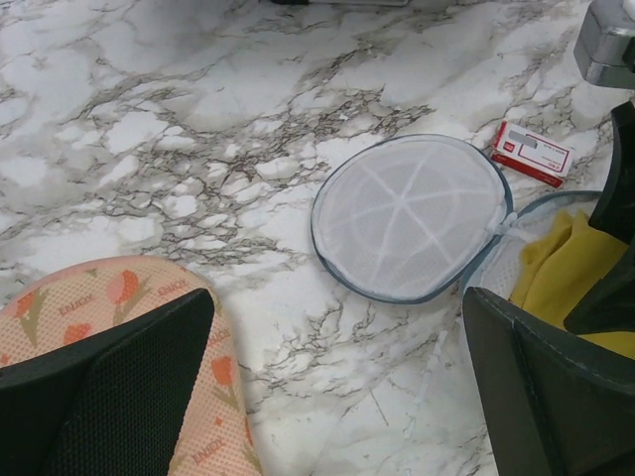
[request] With the picture turned half a revolution, where would the lid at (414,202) lie relative to the gripper, right or left?
[reply] left
[request] A card covers exactly one half of the image, left or right. Which half must it be if the small red-white box at (528,153) is hidden?
[reply] right
[request] If the lid is the target, is a rightward correction in the camera view the wrong move?
[reply] no
